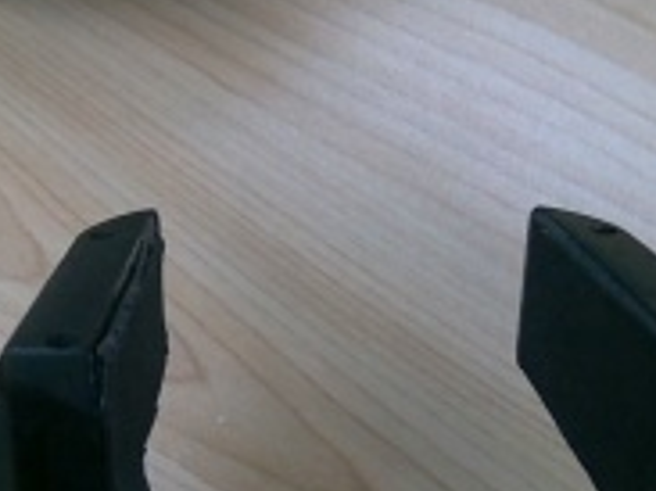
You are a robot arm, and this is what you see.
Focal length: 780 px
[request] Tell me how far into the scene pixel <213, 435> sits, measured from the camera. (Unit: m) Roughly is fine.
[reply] 0.15 metres
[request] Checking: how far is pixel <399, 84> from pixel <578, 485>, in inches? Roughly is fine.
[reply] 4 inches
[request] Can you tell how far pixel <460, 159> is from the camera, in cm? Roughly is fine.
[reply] 17 centimetres
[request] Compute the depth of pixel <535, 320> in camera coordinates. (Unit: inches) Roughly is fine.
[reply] 4 inches
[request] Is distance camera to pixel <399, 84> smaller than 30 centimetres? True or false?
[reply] true
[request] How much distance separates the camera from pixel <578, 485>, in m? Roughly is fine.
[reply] 0.15 metres
